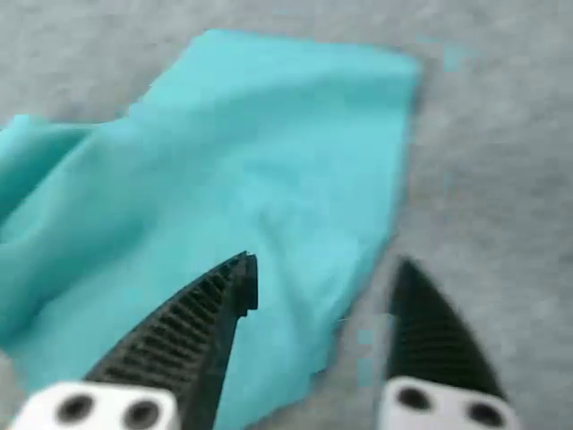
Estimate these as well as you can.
Q1. What's the camera depth reading for the point at column 47, row 203? Tell me briefly.
A1. Looks like 8.5 inches.

Q2. Tell me how far it is between the point at column 525, row 35 and the point at column 448, row 175. Tell me briefly.
A2. roughly 2.6 inches

Q3. What depth would a depth sensor at the camera report for the point at column 335, row 184? Tell me briefly.
A3. I'd estimate 7.6 inches.

Q4. Which lies at the greater depth: the point at column 525, row 35 or the point at column 116, row 89? Tell me briefly.
A4. The point at column 116, row 89.

Q5. distance camera the point at column 441, row 43
Tell me briefly.
A5. The camera is 7.1 inches from the point at column 441, row 43.

Q6. Less than 4 inches between the lens and the point at column 247, row 121?
A6. No.

Q7. Depth estimate for the point at column 448, row 175, please. Tell me briefly.
A7. It's roughly 7.4 inches from the lens.

